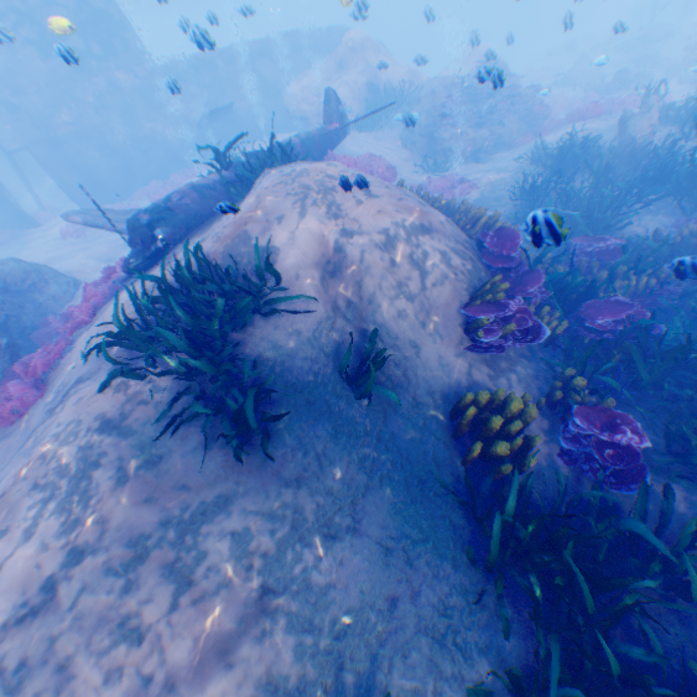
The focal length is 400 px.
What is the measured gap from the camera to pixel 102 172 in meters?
23.8

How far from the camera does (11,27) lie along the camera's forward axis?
22.2m

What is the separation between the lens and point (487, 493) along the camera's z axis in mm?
5243

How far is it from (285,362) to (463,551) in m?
3.48

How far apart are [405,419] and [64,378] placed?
20.2 feet

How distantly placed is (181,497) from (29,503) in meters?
1.82

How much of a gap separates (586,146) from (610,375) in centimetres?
1124

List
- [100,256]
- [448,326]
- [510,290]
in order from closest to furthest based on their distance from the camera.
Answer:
1. [448,326]
2. [510,290]
3. [100,256]

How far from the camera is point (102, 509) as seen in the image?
179 inches

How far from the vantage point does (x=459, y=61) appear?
2385cm

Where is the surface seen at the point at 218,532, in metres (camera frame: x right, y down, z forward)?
(-1.48, 2.11, 4.56)

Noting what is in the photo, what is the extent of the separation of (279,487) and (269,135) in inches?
1150

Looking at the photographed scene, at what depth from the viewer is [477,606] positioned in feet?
14.5

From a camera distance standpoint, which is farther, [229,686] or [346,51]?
[346,51]

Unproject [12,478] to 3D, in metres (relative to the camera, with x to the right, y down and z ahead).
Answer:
(-4.38, 1.70, 5.25)

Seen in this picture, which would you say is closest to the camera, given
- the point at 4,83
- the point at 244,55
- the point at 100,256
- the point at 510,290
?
the point at 510,290

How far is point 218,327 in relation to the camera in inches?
222

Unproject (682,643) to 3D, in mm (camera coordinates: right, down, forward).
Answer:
(3538, 3115, 4169)

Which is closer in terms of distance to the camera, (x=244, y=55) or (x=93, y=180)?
(x=93, y=180)

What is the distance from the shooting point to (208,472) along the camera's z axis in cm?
501

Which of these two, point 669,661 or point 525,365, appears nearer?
point 669,661

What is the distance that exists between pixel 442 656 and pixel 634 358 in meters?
5.17

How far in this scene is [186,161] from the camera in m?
26.2
